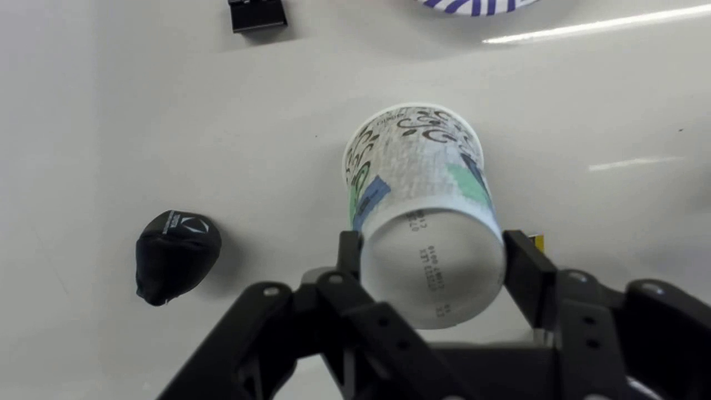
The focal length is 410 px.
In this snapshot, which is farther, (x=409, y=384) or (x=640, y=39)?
(x=640, y=39)

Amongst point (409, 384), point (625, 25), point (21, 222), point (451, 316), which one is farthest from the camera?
point (21, 222)

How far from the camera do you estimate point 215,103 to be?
284 mm

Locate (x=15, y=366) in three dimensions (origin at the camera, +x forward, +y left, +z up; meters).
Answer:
(0.383, 0.322, -0.155)

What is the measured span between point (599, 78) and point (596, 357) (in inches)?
9.85

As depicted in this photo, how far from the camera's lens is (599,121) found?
0.285 meters

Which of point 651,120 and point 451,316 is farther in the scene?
point 651,120

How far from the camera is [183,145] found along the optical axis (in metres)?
0.296

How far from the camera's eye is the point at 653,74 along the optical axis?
0.272 m

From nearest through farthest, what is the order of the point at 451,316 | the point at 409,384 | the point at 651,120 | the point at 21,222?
the point at 409,384 < the point at 451,316 < the point at 651,120 < the point at 21,222

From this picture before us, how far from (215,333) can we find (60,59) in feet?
0.895

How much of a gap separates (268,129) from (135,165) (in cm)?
10.5

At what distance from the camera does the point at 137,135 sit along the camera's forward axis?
0.964 ft

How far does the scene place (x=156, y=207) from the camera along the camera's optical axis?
31.6cm

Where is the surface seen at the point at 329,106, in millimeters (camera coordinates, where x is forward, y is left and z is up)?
(284, 20, 67)

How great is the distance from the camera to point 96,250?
332 mm

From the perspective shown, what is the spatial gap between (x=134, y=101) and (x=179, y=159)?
4.8cm

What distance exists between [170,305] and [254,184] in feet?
0.461

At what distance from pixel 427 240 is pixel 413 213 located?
1.4 cm

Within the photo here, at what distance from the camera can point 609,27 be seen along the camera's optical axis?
0.859 ft

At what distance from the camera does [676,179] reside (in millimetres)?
301

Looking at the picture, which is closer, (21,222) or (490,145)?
(490,145)

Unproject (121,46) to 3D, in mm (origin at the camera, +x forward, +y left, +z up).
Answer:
(271, 157, 104)
